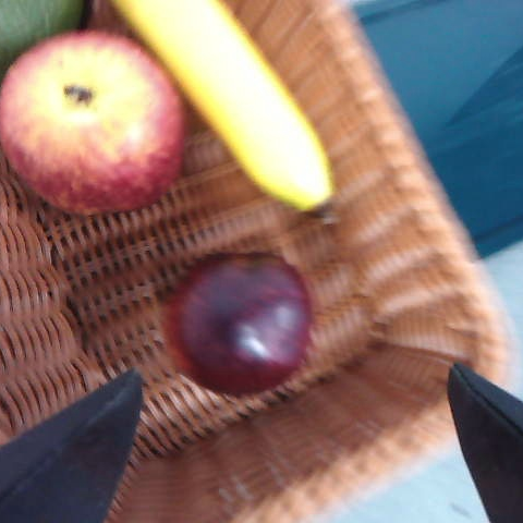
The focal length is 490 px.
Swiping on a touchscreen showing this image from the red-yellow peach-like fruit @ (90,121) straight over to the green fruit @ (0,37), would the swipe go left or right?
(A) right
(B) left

(B)

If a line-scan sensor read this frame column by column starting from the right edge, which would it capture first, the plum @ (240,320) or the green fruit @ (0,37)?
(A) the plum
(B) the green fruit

(A)

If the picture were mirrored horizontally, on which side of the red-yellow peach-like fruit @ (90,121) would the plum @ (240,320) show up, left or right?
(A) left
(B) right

(A)

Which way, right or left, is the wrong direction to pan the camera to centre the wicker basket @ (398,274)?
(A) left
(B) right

(A)

